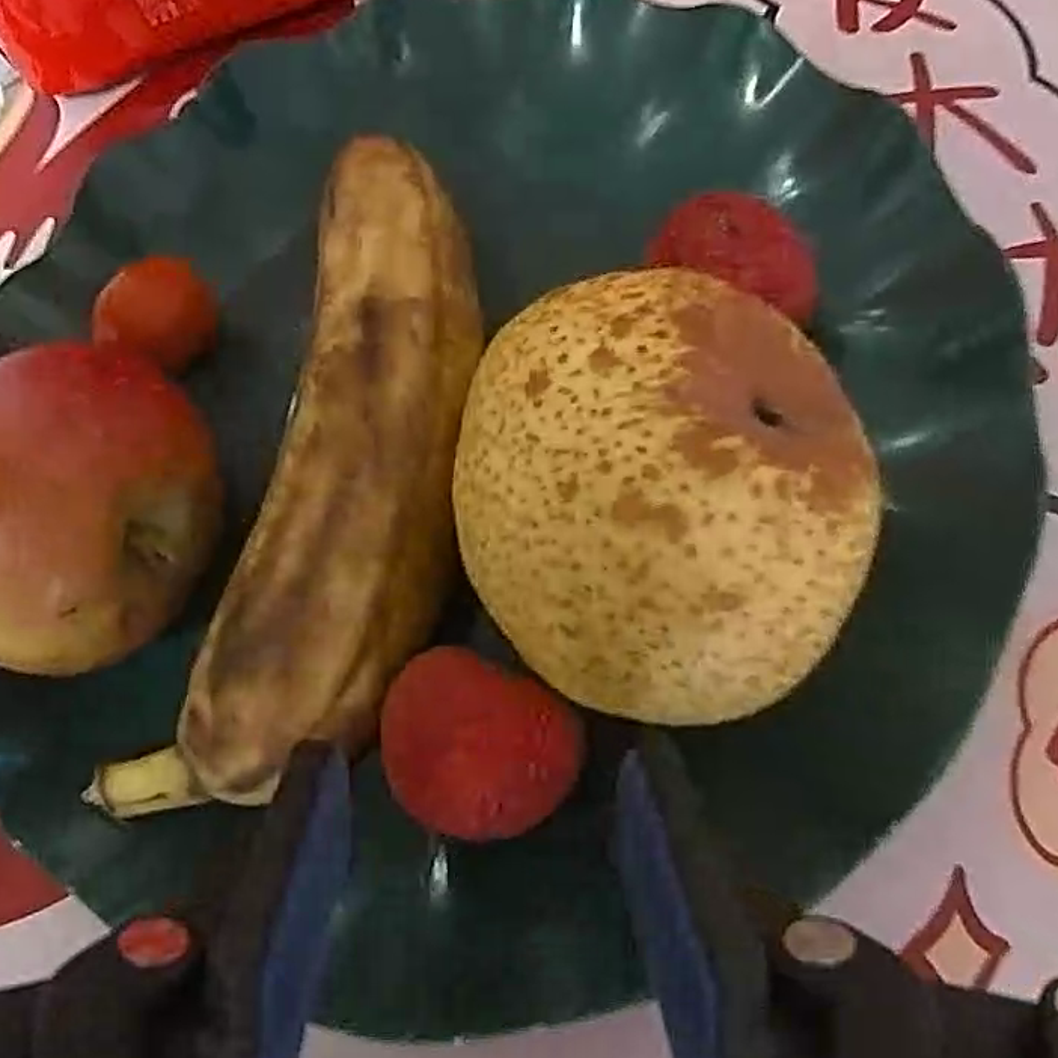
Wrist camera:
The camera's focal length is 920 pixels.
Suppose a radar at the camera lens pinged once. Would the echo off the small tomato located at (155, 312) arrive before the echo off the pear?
no
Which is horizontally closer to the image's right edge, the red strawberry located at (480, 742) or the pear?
the pear
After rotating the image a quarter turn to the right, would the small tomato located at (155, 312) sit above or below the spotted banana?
above
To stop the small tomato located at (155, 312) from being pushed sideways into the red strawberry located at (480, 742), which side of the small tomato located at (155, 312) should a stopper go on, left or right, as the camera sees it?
right
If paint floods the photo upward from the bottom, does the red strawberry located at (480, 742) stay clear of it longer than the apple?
no
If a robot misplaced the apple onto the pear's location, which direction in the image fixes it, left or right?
left
